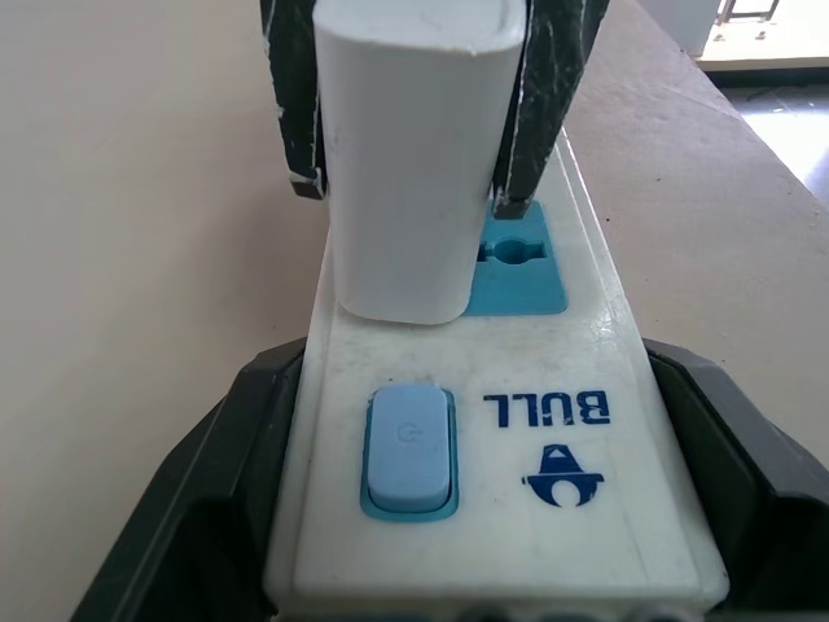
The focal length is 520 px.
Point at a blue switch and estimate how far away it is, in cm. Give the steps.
Location: (412, 447)
Edges: (408, 384), (408, 512)
Size in pixels = 512 − 384 = 128 px
Real size ≈ 1.9 cm
Distance = focal length × real size ÷ size in pixels = 520 × 1.9 ÷ 128 = 7.7 cm
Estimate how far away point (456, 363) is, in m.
0.09
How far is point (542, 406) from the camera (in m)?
0.08
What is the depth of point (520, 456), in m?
0.07
